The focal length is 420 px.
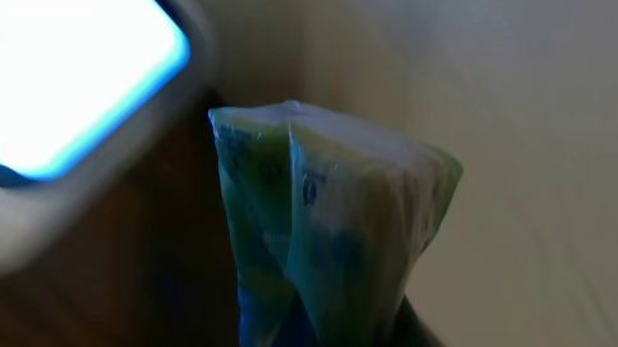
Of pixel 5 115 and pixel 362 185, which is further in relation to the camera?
pixel 5 115

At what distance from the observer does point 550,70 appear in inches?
6.21

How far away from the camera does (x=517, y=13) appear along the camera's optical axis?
5.83 inches

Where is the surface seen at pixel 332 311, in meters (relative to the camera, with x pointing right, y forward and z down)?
(0.004, 0.071, 0.023)

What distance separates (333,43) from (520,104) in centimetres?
8.8

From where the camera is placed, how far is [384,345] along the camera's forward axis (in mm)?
68

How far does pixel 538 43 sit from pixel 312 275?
13.6 cm

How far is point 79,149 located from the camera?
0.479 feet

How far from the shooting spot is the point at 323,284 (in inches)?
2.81

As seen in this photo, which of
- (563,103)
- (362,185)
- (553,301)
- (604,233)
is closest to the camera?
(362,185)

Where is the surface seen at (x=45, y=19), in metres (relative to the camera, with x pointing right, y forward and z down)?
(-0.084, 0.137, -0.049)

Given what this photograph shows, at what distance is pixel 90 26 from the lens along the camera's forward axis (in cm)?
14.4

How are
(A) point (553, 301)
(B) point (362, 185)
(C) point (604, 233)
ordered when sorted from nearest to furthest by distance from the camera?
(B) point (362, 185) → (C) point (604, 233) → (A) point (553, 301)

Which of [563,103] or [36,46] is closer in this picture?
[36,46]

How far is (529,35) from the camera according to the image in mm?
152

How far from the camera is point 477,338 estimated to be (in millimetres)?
333

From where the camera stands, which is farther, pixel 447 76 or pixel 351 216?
pixel 447 76

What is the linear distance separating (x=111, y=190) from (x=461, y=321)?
269 millimetres

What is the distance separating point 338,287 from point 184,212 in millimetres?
179

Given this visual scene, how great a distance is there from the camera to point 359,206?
2.56 inches

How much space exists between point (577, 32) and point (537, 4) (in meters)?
0.018

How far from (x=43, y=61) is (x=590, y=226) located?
0.831 ft

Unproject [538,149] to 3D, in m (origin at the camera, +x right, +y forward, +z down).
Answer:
(0.108, 0.188, -0.011)
